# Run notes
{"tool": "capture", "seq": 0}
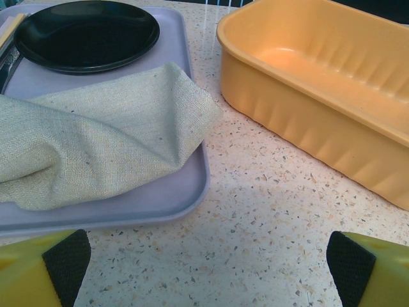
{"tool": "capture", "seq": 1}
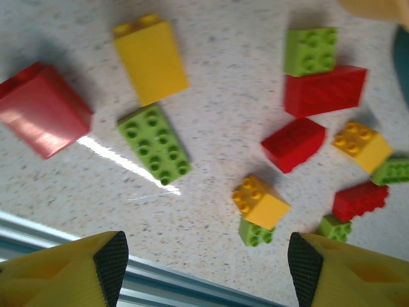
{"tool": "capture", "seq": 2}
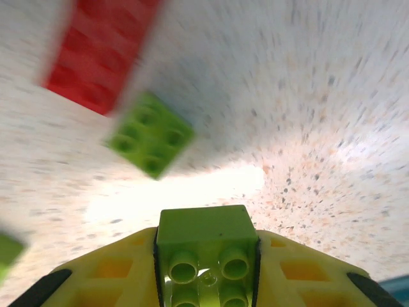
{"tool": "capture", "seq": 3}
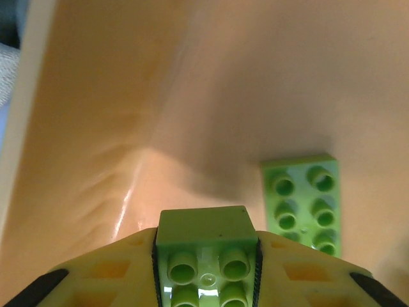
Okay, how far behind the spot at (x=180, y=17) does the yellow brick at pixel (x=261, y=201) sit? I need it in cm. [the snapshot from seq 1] 5.8
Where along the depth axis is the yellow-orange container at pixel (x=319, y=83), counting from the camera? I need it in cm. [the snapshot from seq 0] 26.6
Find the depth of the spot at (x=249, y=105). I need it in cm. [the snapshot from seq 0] 21.9
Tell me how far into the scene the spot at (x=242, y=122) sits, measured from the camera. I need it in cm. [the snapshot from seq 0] 23.4
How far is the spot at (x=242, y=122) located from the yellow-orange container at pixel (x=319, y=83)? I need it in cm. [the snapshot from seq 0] 10.4
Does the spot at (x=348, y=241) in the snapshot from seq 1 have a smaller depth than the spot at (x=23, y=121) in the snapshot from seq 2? nope
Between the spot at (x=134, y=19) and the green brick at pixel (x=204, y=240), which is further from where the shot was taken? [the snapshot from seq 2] spot at (x=134, y=19)
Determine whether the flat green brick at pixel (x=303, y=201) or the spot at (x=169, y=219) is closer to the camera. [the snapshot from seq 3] spot at (x=169, y=219)
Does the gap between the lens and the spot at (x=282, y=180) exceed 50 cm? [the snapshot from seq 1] nope
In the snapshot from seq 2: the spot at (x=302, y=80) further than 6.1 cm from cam yep
